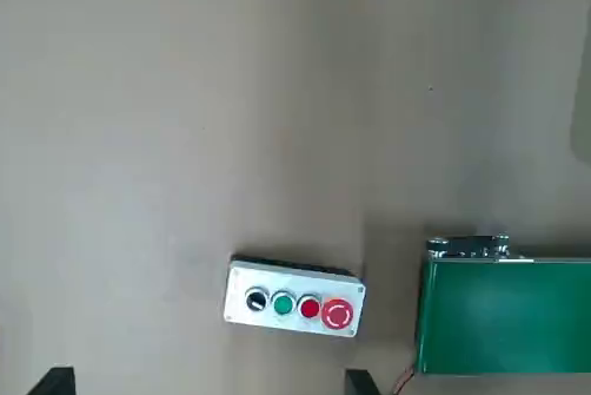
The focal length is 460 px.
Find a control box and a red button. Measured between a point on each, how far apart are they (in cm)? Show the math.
Control box: pixel (312, 298), depth ≈ 56.1 cm
Red button: pixel (336, 310), depth ≈ 55.4 cm
Gap across the image ≈ 3.1 cm
Depth gap = 56.1 - 55.4 = 0.7 cm
Distance = √(gap across the image² + depth gap²) = √(3.1² + 0.7²) = 3.2 cm
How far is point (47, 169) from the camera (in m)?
0.59
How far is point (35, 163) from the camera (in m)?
0.59
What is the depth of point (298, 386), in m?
0.66
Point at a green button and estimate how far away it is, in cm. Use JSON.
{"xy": [284, 303], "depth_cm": 55.8}
